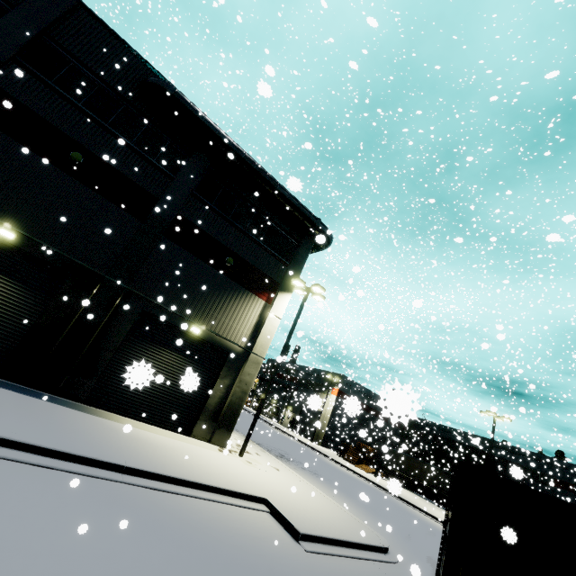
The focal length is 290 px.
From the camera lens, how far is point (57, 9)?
1220cm

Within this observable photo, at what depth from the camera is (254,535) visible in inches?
303

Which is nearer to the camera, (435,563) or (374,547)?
(374,547)

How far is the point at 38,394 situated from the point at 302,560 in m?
10.4

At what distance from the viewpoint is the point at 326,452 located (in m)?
36.7

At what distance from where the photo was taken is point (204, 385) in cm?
1500

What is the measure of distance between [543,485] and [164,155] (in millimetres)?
58431

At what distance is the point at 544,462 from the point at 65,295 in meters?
58.2

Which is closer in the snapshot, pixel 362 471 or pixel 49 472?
pixel 49 472

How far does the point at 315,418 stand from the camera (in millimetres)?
46375

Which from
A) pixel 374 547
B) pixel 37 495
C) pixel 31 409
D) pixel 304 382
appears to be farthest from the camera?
pixel 304 382

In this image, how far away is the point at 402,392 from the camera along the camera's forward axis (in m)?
1.01

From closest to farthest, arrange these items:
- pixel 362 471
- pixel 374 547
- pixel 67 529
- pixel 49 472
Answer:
pixel 67 529 → pixel 49 472 → pixel 374 547 → pixel 362 471

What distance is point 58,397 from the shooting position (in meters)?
11.2

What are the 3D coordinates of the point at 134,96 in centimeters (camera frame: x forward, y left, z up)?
(1388, 740, 922)

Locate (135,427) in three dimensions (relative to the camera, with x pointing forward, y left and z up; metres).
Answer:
(11.56, 6.12, -5.62)

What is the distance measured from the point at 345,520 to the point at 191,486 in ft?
22.4

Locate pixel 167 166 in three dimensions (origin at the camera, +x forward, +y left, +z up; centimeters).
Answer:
(1464, 611, 615)

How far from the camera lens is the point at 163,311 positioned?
1383 centimetres

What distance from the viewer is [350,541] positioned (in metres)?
9.54

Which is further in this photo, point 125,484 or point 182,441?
point 182,441

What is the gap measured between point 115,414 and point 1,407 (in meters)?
4.72

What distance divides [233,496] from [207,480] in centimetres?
105
